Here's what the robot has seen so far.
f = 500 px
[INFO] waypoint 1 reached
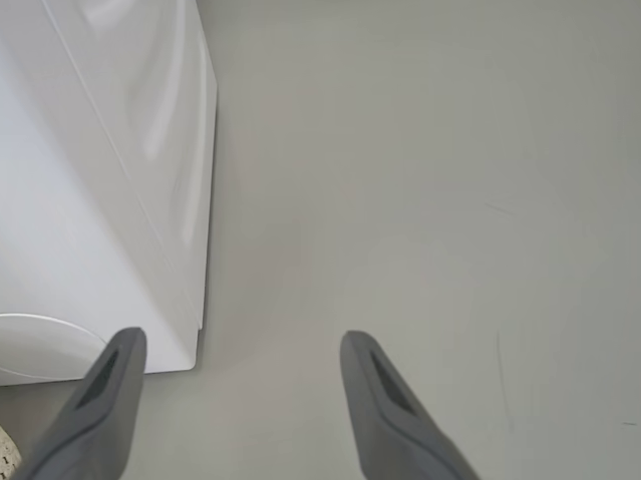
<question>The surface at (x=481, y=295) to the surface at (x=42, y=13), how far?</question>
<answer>344 millimeters.</answer>
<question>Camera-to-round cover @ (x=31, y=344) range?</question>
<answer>306 millimeters.</answer>
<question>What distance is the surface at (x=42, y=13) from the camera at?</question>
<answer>193 millimeters.</answer>
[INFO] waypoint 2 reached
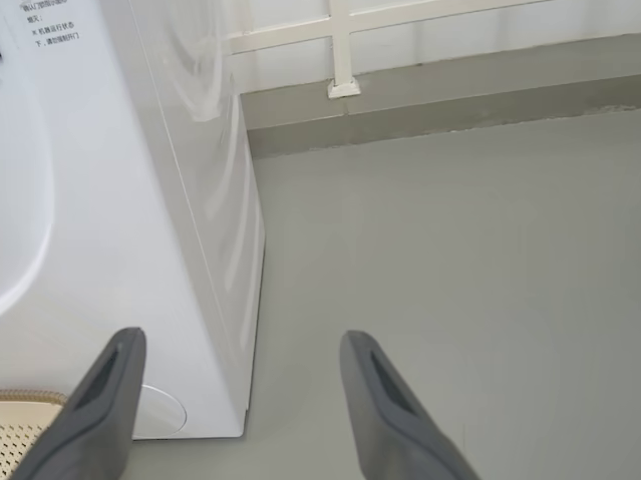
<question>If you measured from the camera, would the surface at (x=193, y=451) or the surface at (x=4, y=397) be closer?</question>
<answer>The surface at (x=4, y=397).</answer>
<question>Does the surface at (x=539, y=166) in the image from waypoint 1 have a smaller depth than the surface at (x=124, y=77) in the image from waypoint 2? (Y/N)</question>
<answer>N.</answer>
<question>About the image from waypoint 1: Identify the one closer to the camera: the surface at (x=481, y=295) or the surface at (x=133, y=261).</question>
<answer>The surface at (x=133, y=261).</answer>
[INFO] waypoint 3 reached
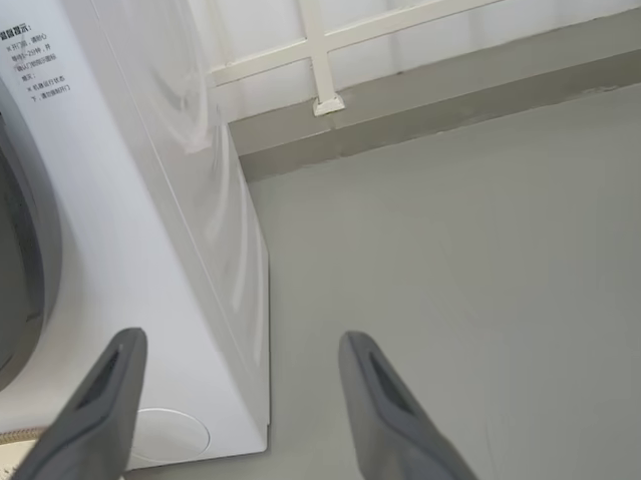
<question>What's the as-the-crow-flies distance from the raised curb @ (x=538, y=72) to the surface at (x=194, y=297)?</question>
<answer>935 millimeters.</answer>
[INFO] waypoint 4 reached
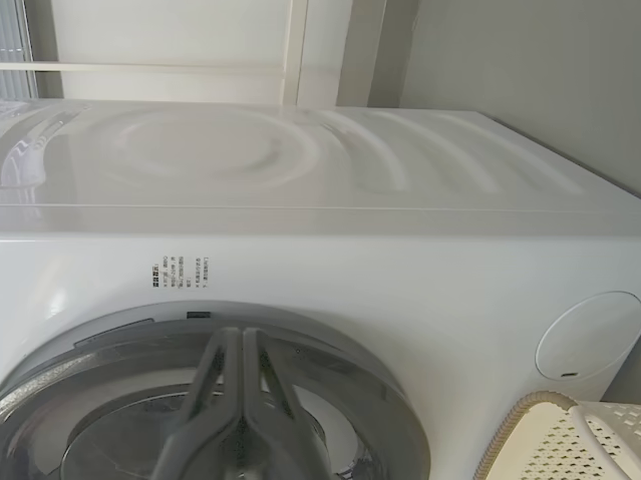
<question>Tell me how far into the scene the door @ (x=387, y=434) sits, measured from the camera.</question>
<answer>447 millimeters.</answer>
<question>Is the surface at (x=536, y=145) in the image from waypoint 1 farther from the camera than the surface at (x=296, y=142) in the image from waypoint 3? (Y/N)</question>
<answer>N.</answer>
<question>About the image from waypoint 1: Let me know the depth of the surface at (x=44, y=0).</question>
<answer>196 millimeters.</answer>
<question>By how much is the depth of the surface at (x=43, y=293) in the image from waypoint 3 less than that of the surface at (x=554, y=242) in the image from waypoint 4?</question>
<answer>96 millimeters.</answer>
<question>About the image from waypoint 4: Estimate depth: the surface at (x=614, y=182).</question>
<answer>568 millimeters.</answer>
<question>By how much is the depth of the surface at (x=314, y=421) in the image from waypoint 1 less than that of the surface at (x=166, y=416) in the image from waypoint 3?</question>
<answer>133 millimeters.</answer>
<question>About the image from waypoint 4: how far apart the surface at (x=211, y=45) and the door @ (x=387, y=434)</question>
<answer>916 millimeters.</answer>
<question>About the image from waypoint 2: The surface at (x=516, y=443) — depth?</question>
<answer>499 millimeters.</answer>
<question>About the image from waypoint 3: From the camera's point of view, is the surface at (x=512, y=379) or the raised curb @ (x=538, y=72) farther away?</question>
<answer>The raised curb @ (x=538, y=72).</answer>
